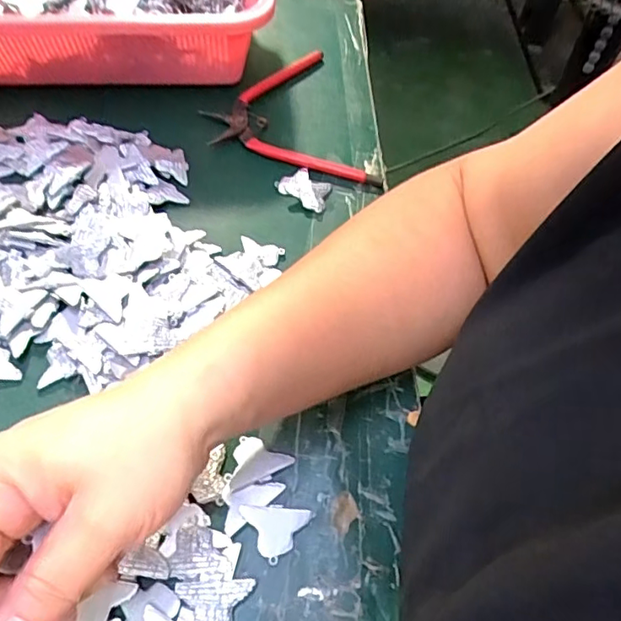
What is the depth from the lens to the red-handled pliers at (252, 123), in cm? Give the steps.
Edges: (313, 50), (377, 188)
Actual size across the line of sight ≈ 11.8 cm
Apparent size = √((377 − 313)² + (188 − 50)²) = 152 px
Focal length ≈ 560 px
Depth = focal length × actual size / apparent size = 560 × 11.8 / 152 = 43.5 cm
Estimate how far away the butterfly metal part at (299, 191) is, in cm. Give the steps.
Edges: (275, 182), (323, 210)
Actual size across the line of sight ≈ 4.1 cm
Apparent size = √((323 − 275)² + (210 − 182)²) = 56 px
Depth = focal length × actual size / apparent size = 560 × 4.1 / 56 = 41.0 cm
